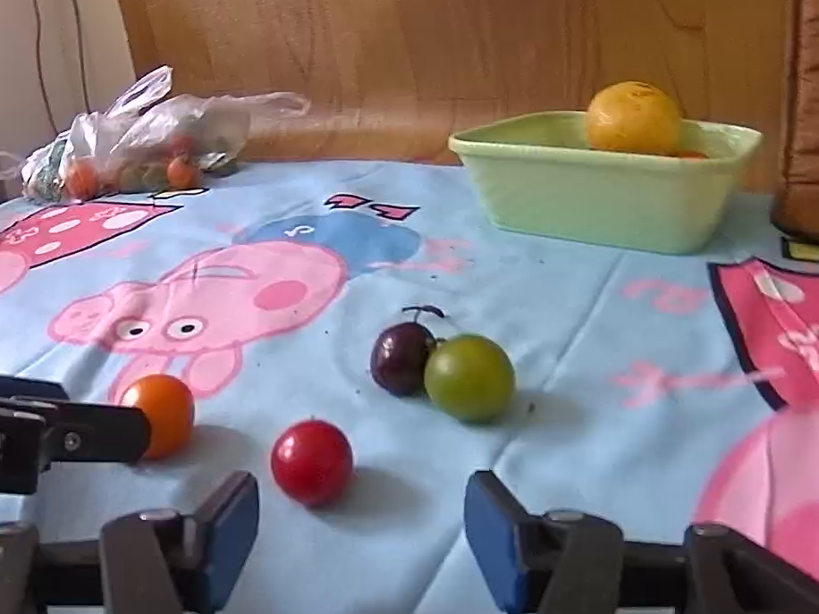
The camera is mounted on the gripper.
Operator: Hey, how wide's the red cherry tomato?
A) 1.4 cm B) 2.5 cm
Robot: B
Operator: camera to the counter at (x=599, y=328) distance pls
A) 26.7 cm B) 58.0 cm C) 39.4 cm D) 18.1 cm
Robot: A
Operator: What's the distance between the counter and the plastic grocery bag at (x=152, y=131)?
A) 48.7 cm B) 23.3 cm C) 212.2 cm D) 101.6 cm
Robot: A
